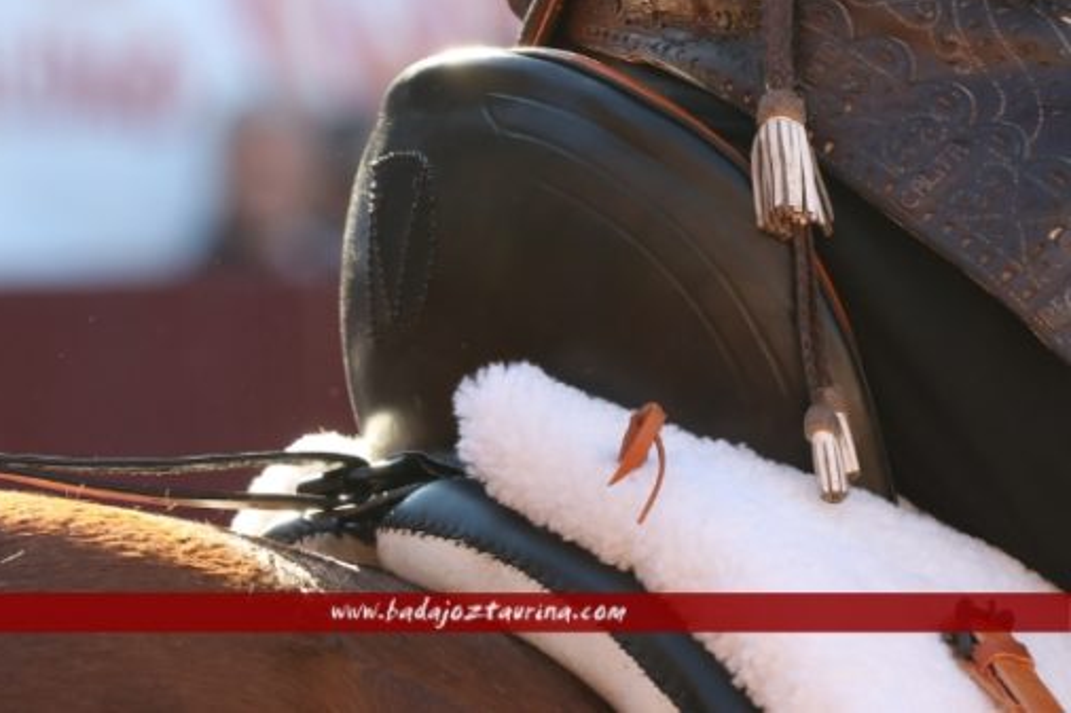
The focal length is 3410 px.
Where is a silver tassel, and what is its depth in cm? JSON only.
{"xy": [786, 168], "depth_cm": 140.0}
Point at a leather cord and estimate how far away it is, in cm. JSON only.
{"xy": [788, 77], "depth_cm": 144.0}
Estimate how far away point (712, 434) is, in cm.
140.8
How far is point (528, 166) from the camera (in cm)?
142.9
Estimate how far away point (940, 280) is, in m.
1.425
